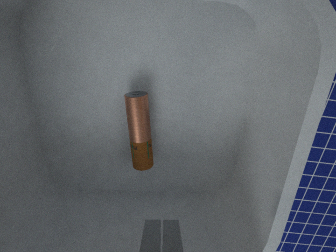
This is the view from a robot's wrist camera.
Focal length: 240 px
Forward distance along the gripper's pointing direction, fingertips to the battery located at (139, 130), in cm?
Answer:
~9.4 centimetres
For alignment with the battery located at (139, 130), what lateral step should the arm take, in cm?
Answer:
left by 1.9 centimetres
